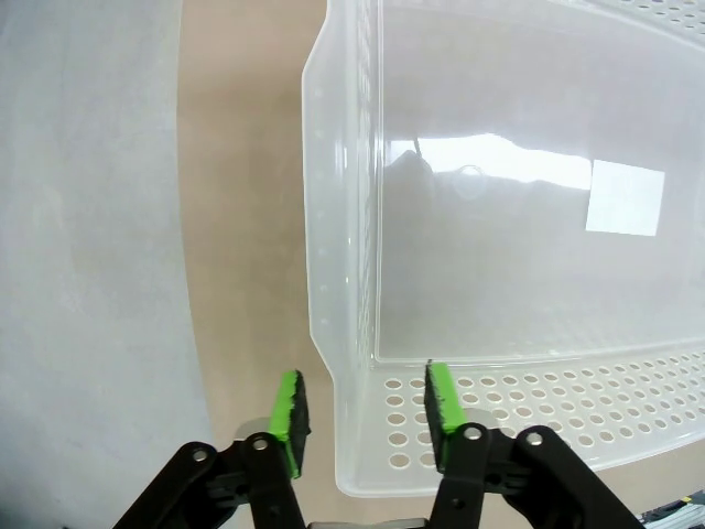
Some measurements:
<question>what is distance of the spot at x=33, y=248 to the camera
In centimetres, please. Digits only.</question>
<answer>105.3</answer>
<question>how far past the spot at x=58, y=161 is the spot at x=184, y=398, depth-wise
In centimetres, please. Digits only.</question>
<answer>24.9</answer>
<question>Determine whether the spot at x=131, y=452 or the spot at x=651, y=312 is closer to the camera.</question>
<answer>spot at x=651, y=312</answer>
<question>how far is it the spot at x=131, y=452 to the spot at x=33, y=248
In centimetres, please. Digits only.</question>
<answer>90.0</answer>
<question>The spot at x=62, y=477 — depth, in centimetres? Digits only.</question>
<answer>146.4</answer>
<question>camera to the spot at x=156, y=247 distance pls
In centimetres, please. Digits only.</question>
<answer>104.7</answer>
